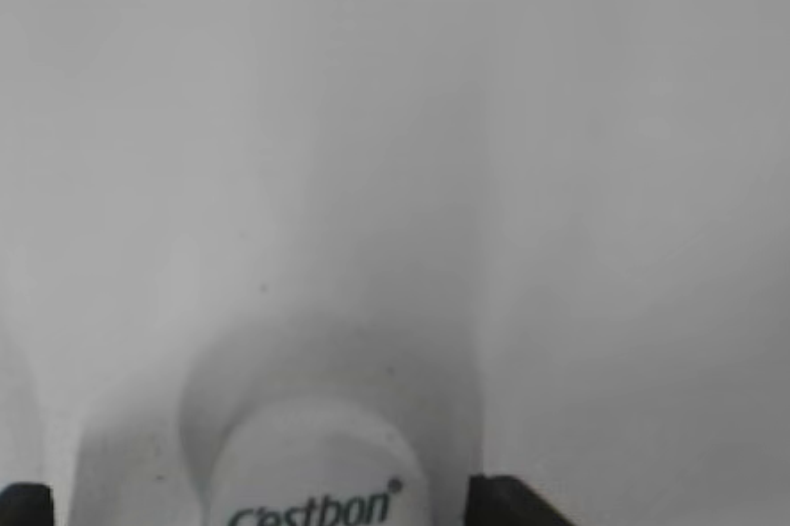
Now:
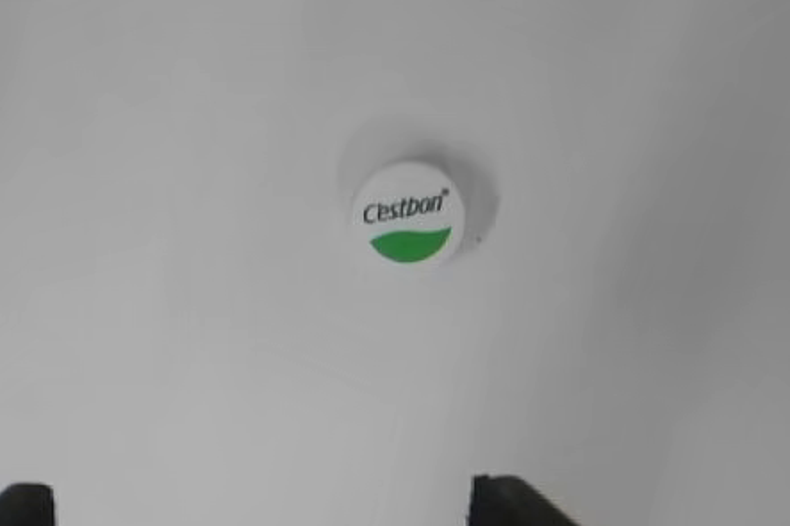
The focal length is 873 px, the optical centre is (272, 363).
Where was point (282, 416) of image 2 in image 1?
out of view
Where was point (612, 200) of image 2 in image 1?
[736, 475]
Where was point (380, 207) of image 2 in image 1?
[264, 516]
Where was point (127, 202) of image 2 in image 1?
out of view
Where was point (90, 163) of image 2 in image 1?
out of view
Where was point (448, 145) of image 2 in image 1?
[401, 361]
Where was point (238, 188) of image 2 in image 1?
out of view
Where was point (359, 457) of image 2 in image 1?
out of view
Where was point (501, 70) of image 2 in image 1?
[515, 212]
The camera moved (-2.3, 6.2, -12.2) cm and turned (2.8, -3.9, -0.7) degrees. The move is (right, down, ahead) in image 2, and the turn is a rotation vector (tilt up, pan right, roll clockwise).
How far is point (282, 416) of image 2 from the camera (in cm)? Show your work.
Same point in image 1: out of view, so can't triangulate
Estimated depth ≈ 24.9 cm
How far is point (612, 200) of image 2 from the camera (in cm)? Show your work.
Same point in image 1: (736, 475)
Lens distortion: small
Corrected for the turn = (736, 475) rotated by (-2.8, 3.9, 0.7) degrees = (818, 530)
Shift in y = 530 − 200 = 330 px
Pixels from centre = 530 − 363 = 167 px
Depth = (focal length × move down − pixels from centre × move ahead) / shift = (873 × 6.2 − 167 × (-12.2)) / 330 = (5412.6 − (-2037.4)) / 330 = 7450 / 330 = 22.6 cm
